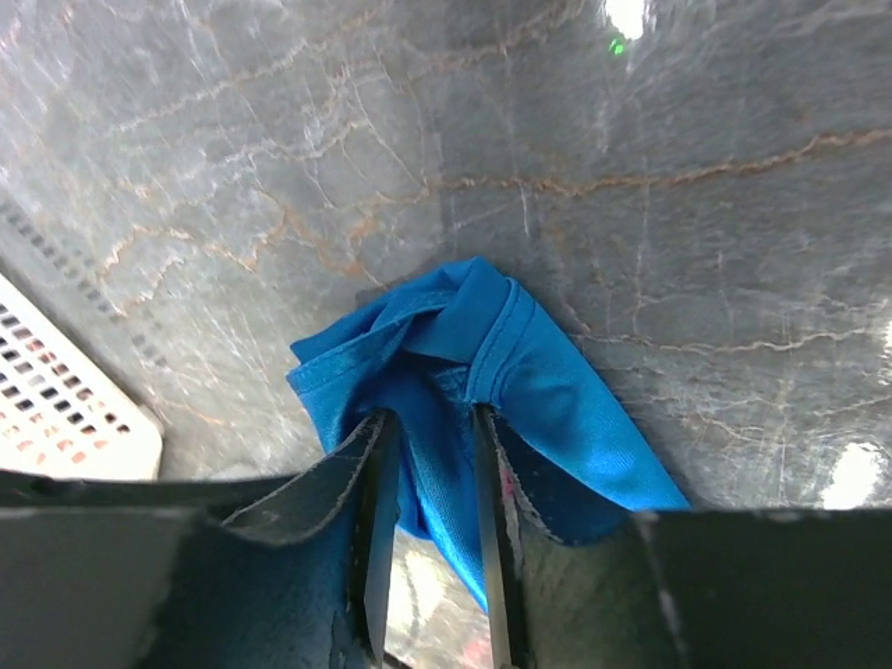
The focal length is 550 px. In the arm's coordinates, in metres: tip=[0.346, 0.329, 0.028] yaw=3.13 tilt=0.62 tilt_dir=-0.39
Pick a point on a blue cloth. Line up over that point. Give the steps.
Blue cloth: pixel (456, 337)
Going straight down, the gripper lands at: (436, 412)
Gap right in the picture ≈ 0.006 m
Gap up in the picture ≈ 0.029 m
Picture right, in the arm's axes = (cos(yaw), sin(yaw)) = (cos(3.13), sin(3.13)) = (-1.000, 0.012)
Picture up, in the arm's axes = (-sin(yaw), cos(yaw)) = (-0.012, -1.000)
Move = gap right · picture right + gap up · picture up = 0.006 · (-1.000, 0.012) + 0.029 · (-0.012, -1.000) = (-0.006, -0.029) m
Goal = tip + move = (0.346, 0.329) + (-0.006, -0.029) = (0.340, 0.300) m
Distance to move = √((-0.006)² + (-0.029)²) = 0.030 m
Lined up to begin with (within 0.02 m)? 0.030 ≥ 0.02, so no
